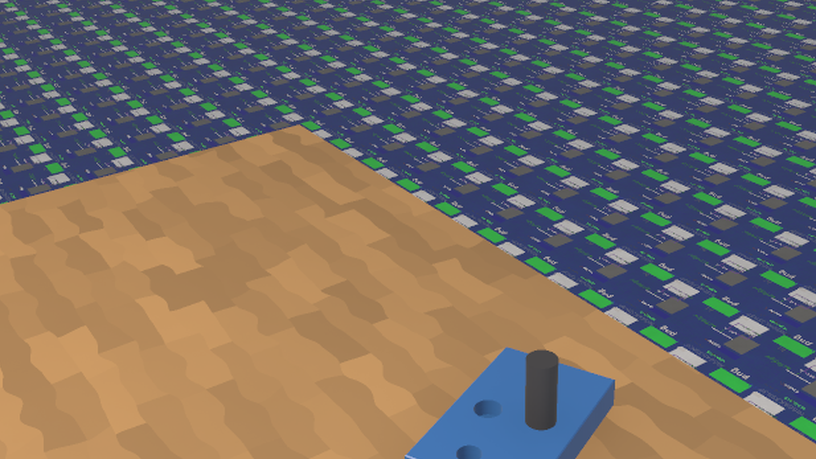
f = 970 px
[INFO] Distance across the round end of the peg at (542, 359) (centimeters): 1.3
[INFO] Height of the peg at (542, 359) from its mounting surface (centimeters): 3.1
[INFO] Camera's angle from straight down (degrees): 62
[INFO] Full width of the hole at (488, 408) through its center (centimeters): 1.2
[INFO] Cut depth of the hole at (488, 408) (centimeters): 0.8
